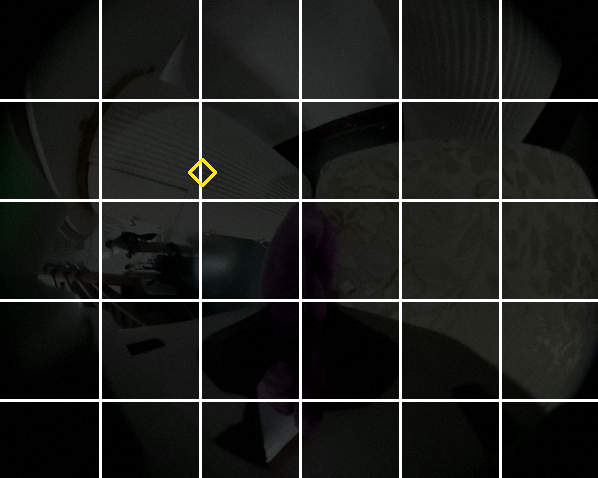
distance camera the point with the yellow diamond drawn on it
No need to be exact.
0.27 metres

